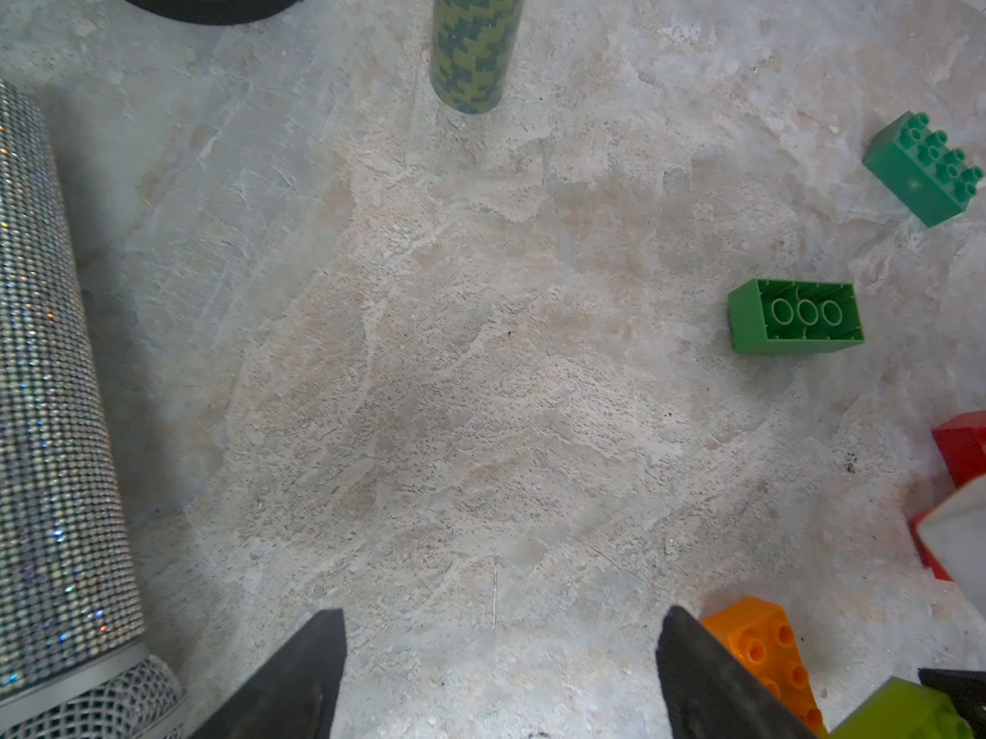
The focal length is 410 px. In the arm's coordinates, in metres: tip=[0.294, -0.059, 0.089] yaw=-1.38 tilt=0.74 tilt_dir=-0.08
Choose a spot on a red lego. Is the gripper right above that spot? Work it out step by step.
Red lego: pixel (980, 444)
Going straight down, the gripper lands at: (457, 565)
Error right in the image ≈ 0.278 m
Error up in the image ≈ 0.049 m
Image right, in the arm's axes = (cos(yaw), sin(yaw)) = (cos(-1.38), sin(-1.38)) = (0.190, -0.982)
Image up, in the arm's axes = (-sin(yaw), cos(yaw)) = (0.982, 0.190)
Move = error right × image right + error up × image up = 0.278 × (0.190, -0.982) + 0.049 × (0.982, 0.190) = (0.101, -0.264) m
Target = tip + move = (0.294, -0.059) + (0.101, -0.264) = (0.395, -0.323) m
Distance to move = √(0.101² + (-0.264)²) = 0.283 m
Lined up (within 0.02 m)? 0.283 ≥ 0.02, so no
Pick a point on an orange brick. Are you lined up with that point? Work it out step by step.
Orange brick: pixel (750, 627)
Going straight down, the gripper lands at: (457, 565)
Error right in the image ≈ 0.121 m
Error up in the image ≈ -0.025 m
Image right, in the arm's axes = (cos(yaw), sin(yaw)) = (cos(-1.38), sin(-1.38)) = (0.190, -0.982)
Image up, in the arm's axes = (-sin(yaw), cos(yaw)) = (0.982, 0.190)
Move = error right × image right + error up × image up = 0.121 × (0.190, -0.982) + (-0.025) × (0.982, 0.190) = (-0.002, -0.124) m
Target = tip + move = (0.294, -0.059) + (-0.002, -0.124) = (0.292, -0.183) m
Distance to move = √((-0.002)² + (-0.124)²) = 0.124 m
Lined up (within 0.02 m)? 0.124 ≥ 0.02, so no
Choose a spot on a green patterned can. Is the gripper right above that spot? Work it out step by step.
Green patterned can: pixel (475, 26)
Going straight down, the gripper lands at: (457, 565)
Error right in the image ≈ -0.002 m
Error up in the image ≈ 0.204 m
Image right, in the arm's axes = (cos(yaw), sin(yaw)) = (cos(-1.38), sin(-1.38)) = (0.190, -0.982)
Image up, in the arm's axes = (-sin(yaw), cos(yaw)) = (0.982, 0.190)
Move = error right × image right + error up × image up = -0.002 × (0.190, -0.982) + 0.204 × (0.982, 0.190) = (0.200, 0.041) m
Target = tip + move = (0.294, -0.059) + (0.200, 0.041) = (0.494, -0.018) m
Distance to move = √(0.200² + 0.041²) = 0.204 m
Lined up (within 0.02 m)? 0.204 ≥ 0.02, so no
